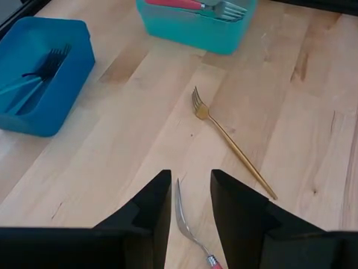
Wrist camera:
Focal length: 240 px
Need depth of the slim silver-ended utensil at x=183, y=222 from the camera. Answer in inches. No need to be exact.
11 inches.
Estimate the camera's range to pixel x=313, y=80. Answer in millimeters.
371 millimeters.
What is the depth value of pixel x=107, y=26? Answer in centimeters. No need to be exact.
46 centimeters.
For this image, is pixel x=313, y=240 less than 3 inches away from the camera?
Yep.
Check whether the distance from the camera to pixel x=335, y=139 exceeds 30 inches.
Nope.
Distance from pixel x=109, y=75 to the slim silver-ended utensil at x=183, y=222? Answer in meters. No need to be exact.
0.26 meters.
